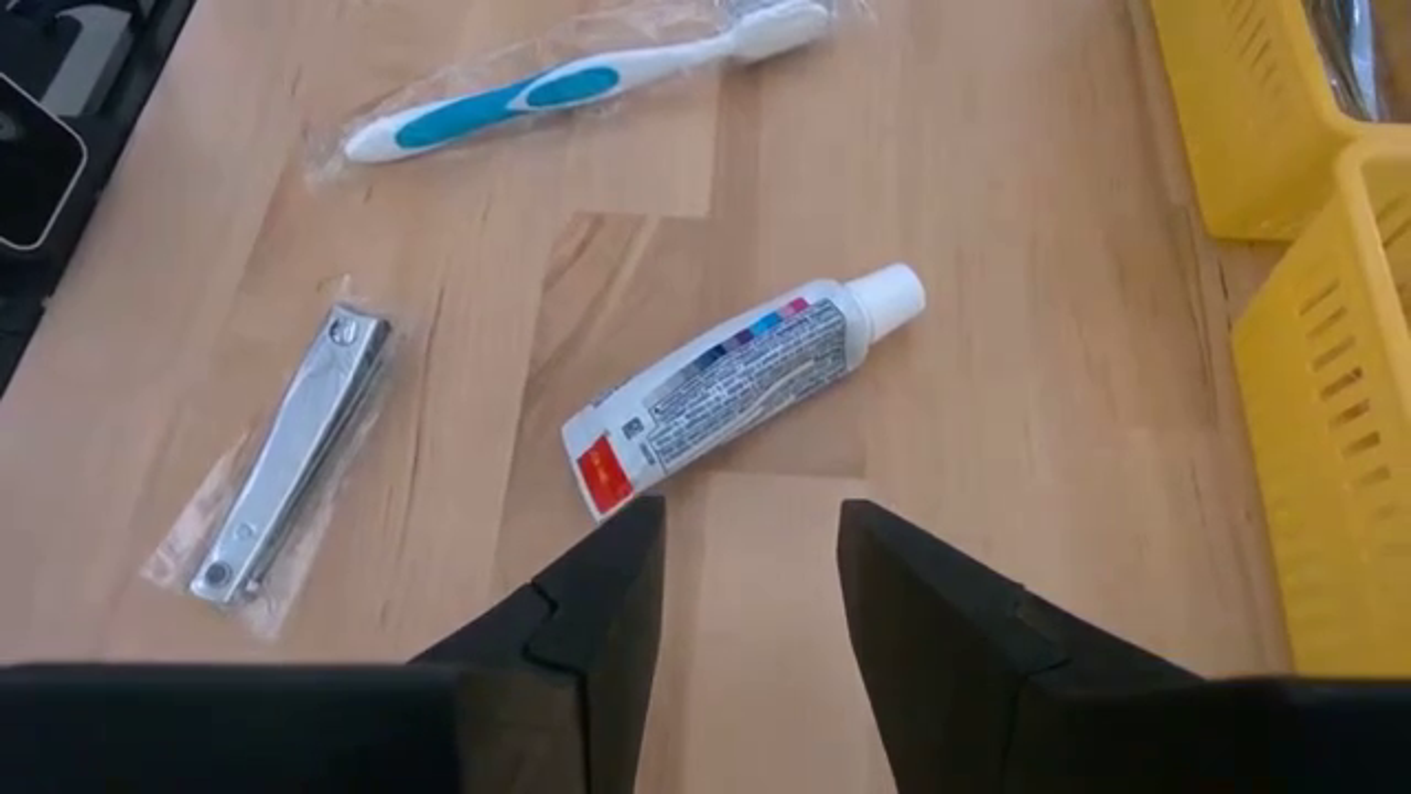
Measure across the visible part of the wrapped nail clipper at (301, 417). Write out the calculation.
Real span ≈ 8.0 cm
Opposite edges: (208, 605), (356, 309)
Span in the image = sqrt((356 - 208)^2 + (605 - 309)^2) = 331 px
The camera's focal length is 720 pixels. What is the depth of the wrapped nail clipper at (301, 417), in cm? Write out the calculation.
Depth = focal length * real span / span in the image = 720 * 8.0 / 331 = 17.4 cm
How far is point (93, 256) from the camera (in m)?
0.218
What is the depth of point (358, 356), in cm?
18.8
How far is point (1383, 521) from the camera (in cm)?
13.3
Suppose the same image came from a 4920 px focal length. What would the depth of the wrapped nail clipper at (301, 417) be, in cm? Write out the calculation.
Depth = focal length * real span / span in the image = 4920 * 8.0 / 331 = 118.9 cm
